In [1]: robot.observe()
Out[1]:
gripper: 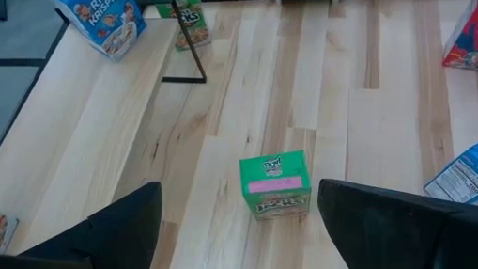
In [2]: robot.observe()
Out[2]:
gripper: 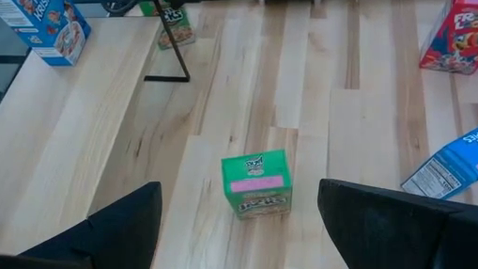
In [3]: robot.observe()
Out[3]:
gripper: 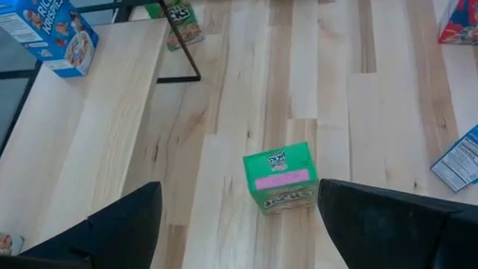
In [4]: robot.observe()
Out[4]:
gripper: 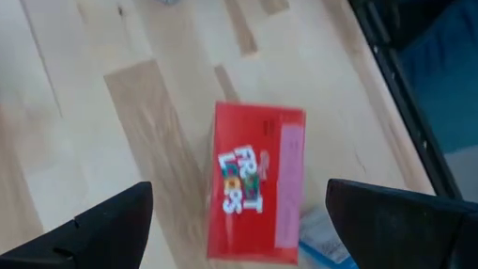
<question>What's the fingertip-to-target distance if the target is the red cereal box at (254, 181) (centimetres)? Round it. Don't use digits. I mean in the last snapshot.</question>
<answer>three centimetres</answer>
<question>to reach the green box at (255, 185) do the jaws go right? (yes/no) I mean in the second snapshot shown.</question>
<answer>yes</answer>
